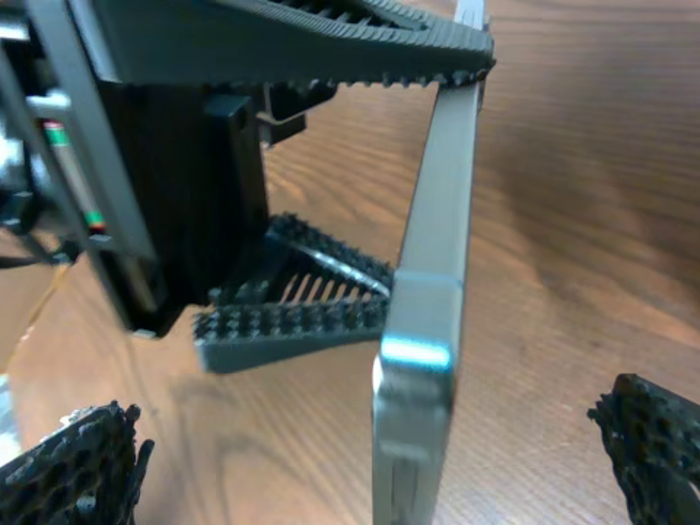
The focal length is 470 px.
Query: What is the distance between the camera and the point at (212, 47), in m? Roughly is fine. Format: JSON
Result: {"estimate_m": 0.09}
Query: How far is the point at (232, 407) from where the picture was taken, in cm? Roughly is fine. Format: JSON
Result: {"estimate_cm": 40}
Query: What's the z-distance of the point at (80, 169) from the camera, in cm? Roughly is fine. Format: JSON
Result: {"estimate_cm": 11}
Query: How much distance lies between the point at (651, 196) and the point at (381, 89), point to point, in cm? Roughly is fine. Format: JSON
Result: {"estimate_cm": 28}
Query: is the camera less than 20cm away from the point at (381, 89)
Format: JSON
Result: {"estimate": false}
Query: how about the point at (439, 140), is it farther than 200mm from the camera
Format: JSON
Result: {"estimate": false}
